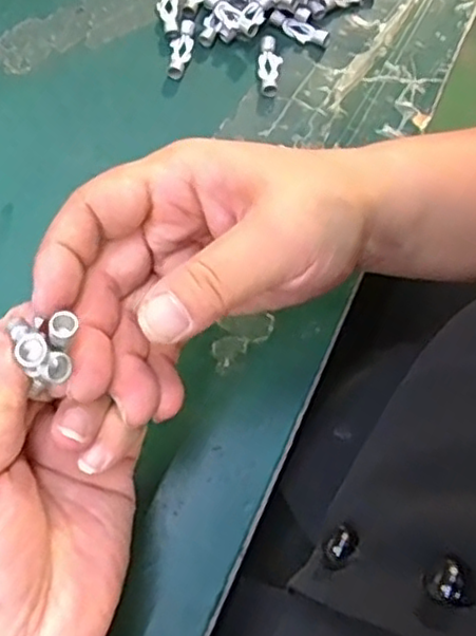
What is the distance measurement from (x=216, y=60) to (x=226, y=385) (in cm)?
18.1

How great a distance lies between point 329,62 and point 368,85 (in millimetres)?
26

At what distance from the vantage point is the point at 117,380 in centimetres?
23.5

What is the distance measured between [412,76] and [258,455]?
0.222m

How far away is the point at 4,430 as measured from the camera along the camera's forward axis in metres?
0.224

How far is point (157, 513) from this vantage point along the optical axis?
0.306m

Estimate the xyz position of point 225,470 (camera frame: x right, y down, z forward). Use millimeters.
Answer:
(-6, 61, 311)

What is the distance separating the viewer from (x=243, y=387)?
0.322 m

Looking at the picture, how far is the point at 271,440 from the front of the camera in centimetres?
31.6

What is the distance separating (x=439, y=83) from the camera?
1.233 feet

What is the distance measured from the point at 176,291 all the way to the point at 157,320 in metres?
0.011

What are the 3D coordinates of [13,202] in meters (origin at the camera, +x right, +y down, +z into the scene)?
(-0.116, -0.060, 0.341)

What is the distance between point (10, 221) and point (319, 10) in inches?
8.45

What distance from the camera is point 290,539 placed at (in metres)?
0.305

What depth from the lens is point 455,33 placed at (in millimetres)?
389

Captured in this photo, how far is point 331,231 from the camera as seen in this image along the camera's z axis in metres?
0.226

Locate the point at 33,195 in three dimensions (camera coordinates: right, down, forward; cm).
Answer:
(-10.6, -6.3, 34.3)
